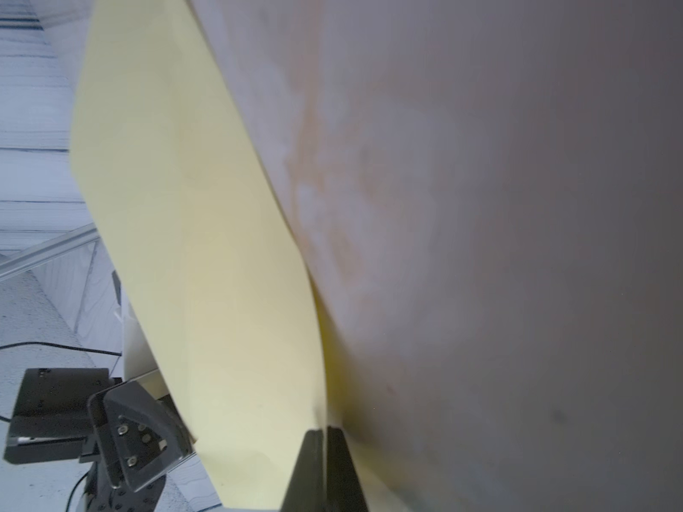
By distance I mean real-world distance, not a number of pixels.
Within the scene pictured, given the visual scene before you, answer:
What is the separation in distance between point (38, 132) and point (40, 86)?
0.260 ft

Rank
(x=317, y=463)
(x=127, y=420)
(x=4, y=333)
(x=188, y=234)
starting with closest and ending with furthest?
(x=317, y=463) → (x=188, y=234) → (x=127, y=420) → (x=4, y=333)

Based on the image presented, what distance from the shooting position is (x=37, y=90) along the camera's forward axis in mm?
313

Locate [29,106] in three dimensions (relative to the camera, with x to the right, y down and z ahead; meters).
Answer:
(-0.366, -0.164, 0.324)

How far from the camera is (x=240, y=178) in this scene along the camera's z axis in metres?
0.072

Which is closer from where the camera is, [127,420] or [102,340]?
[127,420]

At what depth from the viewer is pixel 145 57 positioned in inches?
3.10

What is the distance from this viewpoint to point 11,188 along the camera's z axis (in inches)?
16.33

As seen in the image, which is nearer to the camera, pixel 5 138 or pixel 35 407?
pixel 35 407

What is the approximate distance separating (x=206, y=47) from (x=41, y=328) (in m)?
0.864

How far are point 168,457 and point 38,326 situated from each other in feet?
2.378

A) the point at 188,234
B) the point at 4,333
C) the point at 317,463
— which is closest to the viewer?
the point at 317,463

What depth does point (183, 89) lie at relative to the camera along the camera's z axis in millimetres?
73

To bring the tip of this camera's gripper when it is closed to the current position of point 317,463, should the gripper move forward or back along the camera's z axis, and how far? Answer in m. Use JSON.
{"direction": "back", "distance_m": 0.020}

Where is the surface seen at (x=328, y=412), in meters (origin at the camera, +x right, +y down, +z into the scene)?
(-0.005, 0.052, 0.099)

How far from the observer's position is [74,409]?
0.214 m

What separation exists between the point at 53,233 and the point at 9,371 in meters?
0.290

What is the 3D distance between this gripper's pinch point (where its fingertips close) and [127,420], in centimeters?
16.2

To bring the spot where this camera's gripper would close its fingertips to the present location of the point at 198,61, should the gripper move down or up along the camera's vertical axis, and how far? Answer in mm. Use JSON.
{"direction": "up", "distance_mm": 98}

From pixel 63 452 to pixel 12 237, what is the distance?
0.528 meters

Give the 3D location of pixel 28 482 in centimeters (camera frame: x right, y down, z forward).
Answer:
(-64.3, 43.2, 53.1)

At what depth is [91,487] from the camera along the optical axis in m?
0.239

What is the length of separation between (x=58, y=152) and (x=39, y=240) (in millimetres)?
301

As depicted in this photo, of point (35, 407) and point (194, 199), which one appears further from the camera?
point (35, 407)

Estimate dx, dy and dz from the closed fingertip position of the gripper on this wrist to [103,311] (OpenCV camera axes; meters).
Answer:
(-0.566, 0.070, 0.559)

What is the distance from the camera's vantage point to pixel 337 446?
7.9 centimetres

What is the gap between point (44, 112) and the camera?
13.40 inches
